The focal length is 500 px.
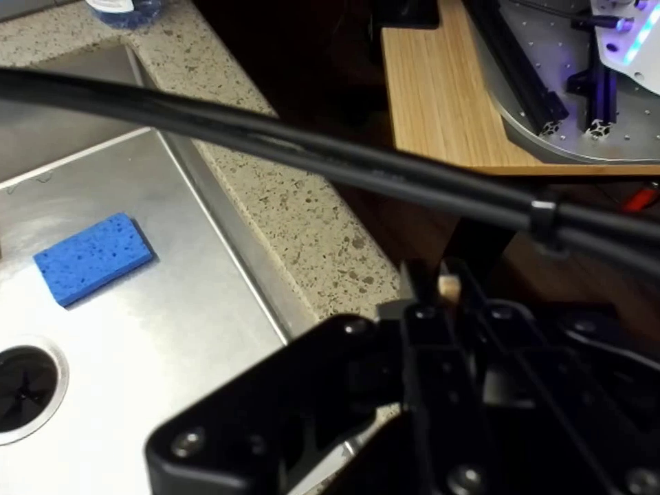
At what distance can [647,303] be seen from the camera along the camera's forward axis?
1366 mm

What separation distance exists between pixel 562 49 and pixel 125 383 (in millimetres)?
669

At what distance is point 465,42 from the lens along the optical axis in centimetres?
66.4

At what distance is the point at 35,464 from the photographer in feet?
1.643

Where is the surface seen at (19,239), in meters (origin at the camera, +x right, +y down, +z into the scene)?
(-0.372, -0.009, 0.618)

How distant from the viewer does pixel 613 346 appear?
11.0 cm

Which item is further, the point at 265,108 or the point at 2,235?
the point at 2,235

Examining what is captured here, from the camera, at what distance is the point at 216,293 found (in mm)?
592

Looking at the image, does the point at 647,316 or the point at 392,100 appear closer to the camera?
the point at 392,100

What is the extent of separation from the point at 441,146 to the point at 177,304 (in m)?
0.356

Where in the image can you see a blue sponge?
(92, 258)

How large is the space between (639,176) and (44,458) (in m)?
0.737

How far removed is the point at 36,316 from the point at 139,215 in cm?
16.1

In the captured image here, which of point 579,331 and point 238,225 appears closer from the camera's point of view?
point 579,331

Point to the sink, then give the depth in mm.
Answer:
[130,344], 563 mm

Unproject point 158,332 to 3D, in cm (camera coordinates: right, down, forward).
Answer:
(-19.1, 9.5, 56.9)

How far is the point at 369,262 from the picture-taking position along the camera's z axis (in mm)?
447

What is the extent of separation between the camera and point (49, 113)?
0.612 metres

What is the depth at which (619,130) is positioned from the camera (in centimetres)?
58.9
